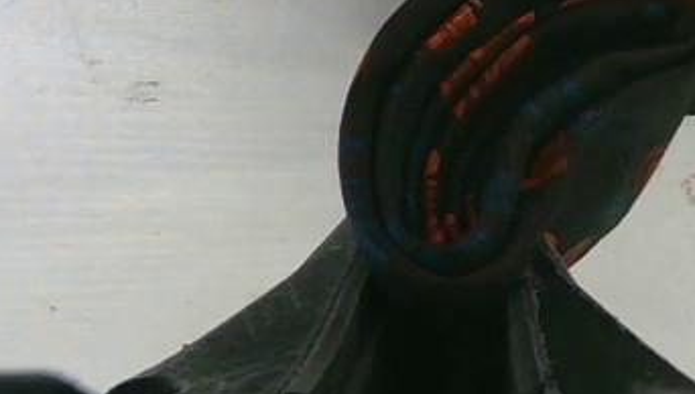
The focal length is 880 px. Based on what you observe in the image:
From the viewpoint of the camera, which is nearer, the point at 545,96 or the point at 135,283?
the point at 545,96

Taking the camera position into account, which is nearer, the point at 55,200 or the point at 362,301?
the point at 362,301

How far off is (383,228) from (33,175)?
13.3cm

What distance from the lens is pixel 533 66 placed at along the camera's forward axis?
0.15 metres

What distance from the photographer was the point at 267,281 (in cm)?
25.0

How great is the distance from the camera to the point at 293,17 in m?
0.20

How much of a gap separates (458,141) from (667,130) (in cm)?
5.5

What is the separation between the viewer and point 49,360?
0.877 ft

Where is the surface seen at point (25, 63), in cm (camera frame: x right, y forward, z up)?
(-7.1, 20.9, 3.0)

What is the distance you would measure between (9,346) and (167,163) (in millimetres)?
80

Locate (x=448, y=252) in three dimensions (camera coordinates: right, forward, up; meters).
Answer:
(0.014, 0.117, -0.007)

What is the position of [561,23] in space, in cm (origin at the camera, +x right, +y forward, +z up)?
(3.9, 15.3, 3.1)

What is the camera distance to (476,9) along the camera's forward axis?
148 mm

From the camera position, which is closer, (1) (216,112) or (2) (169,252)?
(1) (216,112)

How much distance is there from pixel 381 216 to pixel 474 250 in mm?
15

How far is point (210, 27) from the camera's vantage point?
0.662ft

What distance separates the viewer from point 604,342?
0.09 meters

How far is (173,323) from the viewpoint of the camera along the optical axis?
25.9 centimetres

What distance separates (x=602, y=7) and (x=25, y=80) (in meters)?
0.13

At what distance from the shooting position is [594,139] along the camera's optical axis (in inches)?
5.96

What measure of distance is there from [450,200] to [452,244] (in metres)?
0.02

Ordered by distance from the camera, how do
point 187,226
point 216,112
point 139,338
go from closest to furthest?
point 216,112, point 187,226, point 139,338

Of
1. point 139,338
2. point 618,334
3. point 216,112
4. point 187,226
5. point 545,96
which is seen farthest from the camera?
point 139,338
